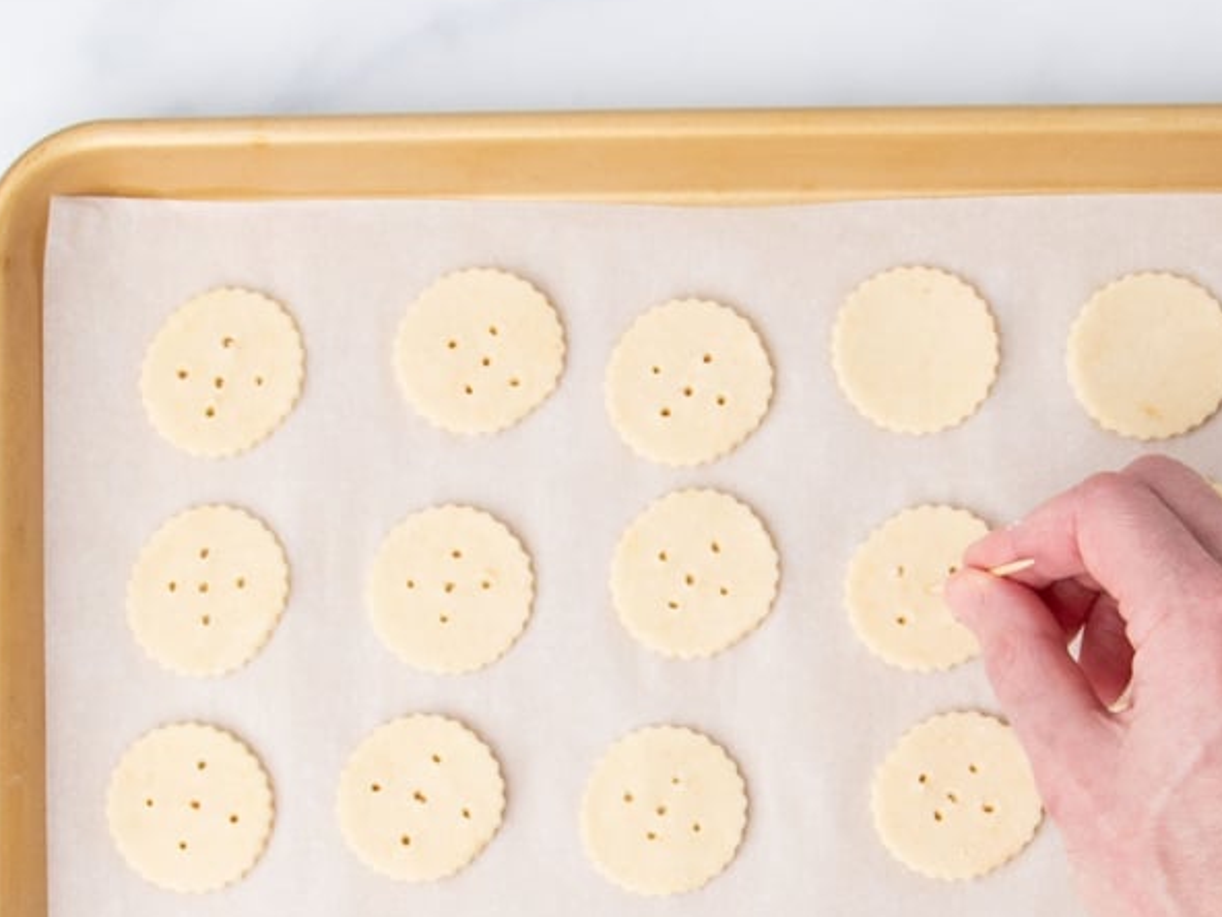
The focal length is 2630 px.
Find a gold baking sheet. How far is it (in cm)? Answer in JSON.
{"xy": [797, 170], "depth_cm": 70.7}
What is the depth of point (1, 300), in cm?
70.2
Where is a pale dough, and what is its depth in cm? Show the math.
Location: (221, 372)
Endpoints: (172, 443), (273, 300)
Size in the image = sqrt((273 - 172)^2 + (443 - 300)^2) = 175 px
Actual size: about 4.7 cm
Depth = focal length * actual size / size in the image = 2630 * 4.7 / 175 = 70.6 cm
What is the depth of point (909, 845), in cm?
70.2
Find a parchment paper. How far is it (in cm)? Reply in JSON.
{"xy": [777, 725], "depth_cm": 70.9}
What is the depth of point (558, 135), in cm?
69.5
